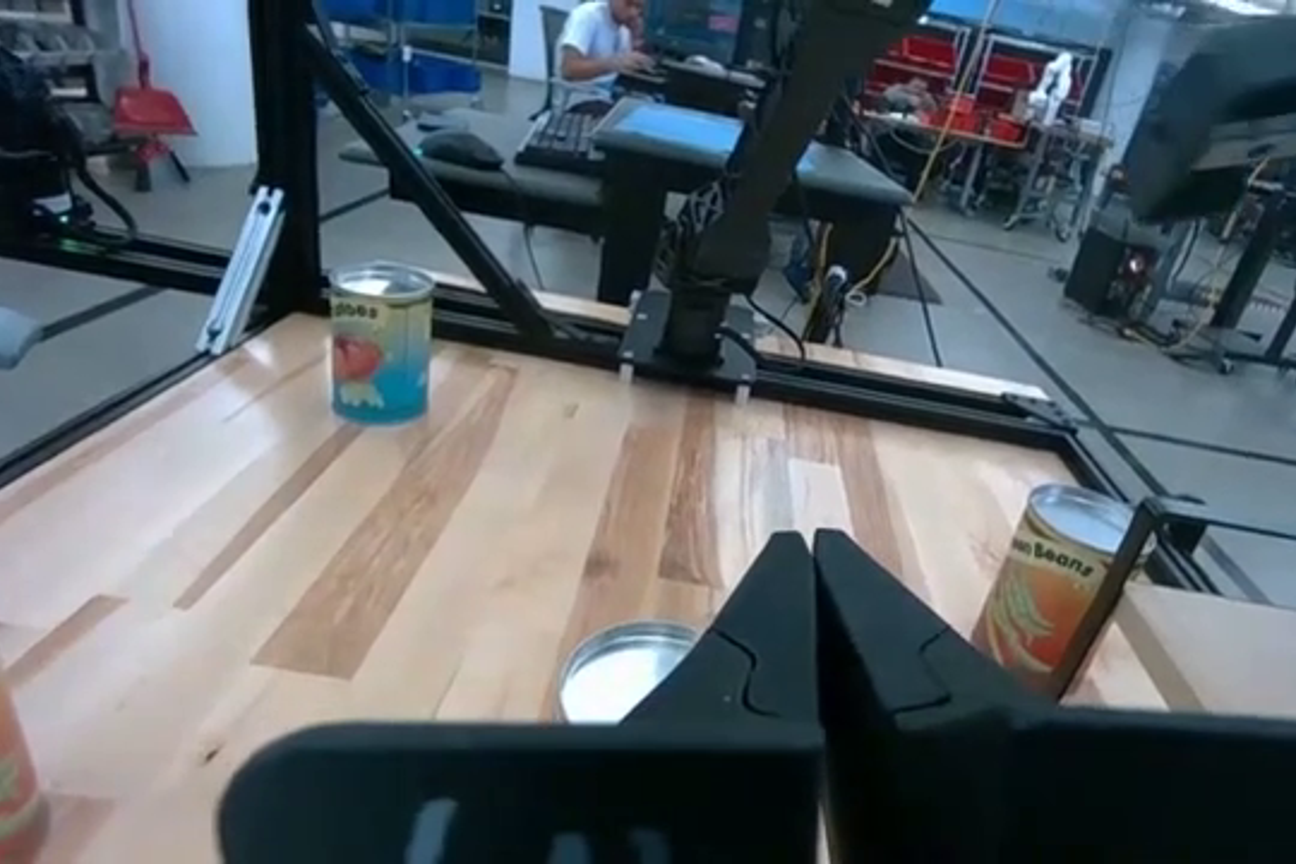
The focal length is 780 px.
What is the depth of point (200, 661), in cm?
35.2
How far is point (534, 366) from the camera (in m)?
0.71
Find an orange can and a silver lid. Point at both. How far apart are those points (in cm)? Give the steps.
Orange can: pixel (1076, 519), depth ≈ 42.1 cm
Silver lid: pixel (382, 279), depth ≈ 55.2 cm
Gap in the image plane ≈ 46.2 cm
Depth gap = 55.2 − 42.1 = 13.1 cm
Distance = √(gap in the image plane² + depth gap²) = √(46.2² + 13.1²) = 48.0 cm
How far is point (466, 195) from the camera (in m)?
1.10
